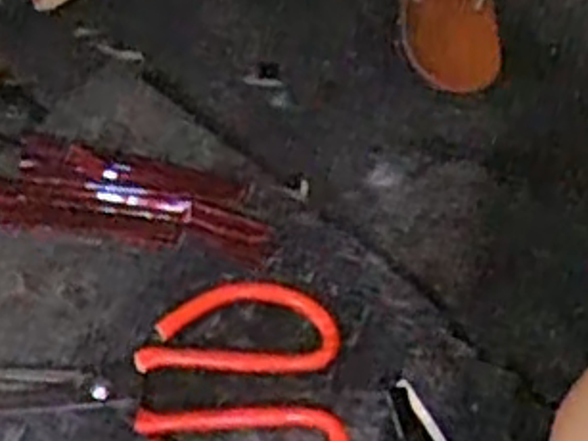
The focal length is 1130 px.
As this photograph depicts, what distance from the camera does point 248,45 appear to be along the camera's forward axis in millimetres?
788

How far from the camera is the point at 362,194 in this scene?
0.729 meters

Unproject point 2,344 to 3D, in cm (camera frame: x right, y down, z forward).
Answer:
(-16.1, 6.8, 62.2)

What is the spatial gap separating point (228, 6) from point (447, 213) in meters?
0.218

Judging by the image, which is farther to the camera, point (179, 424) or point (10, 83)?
point (10, 83)

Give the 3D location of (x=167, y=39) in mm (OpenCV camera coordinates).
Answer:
(-89, -127, 785)

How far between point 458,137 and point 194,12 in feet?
0.683

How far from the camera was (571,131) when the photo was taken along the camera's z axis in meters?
0.792

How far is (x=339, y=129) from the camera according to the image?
2.490ft

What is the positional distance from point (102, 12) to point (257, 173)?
0.188 meters

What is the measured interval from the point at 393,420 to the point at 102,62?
0.323 m

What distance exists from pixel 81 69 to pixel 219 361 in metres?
0.258

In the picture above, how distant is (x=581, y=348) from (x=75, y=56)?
38.7 centimetres

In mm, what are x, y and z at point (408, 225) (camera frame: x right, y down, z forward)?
(71, 3, 710)

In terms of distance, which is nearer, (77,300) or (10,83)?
(77,300)

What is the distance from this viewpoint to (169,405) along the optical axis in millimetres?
606

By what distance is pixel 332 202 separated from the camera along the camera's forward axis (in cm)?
70.4

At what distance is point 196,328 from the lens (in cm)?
63.2

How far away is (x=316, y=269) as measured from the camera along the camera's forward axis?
65.5 centimetres

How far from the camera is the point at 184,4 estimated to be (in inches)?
31.56
